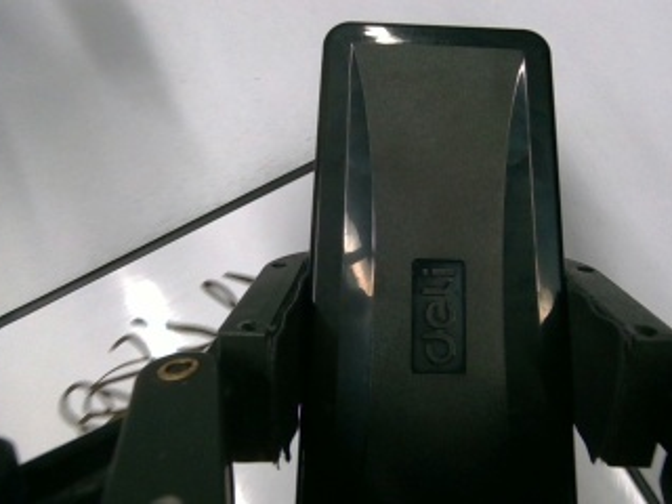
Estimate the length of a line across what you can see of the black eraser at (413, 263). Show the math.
Actual size: about 4.1 cm
Endpoints: (313, 263), (559, 263)
Size in pixels = 559 - 313 = 246 px
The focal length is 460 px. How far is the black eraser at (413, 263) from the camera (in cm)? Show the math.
Distance = focal length * actual size / size in pixels = 460 * 4.1 / 246 = 7.7 cm
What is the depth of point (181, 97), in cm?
16.4
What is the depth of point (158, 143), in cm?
15.9
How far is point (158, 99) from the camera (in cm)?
16.4
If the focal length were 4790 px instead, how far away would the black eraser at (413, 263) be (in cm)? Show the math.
Distance = focal length * actual size / size in pixels = 4790 * 4.1 / 246 = 79.8 cm
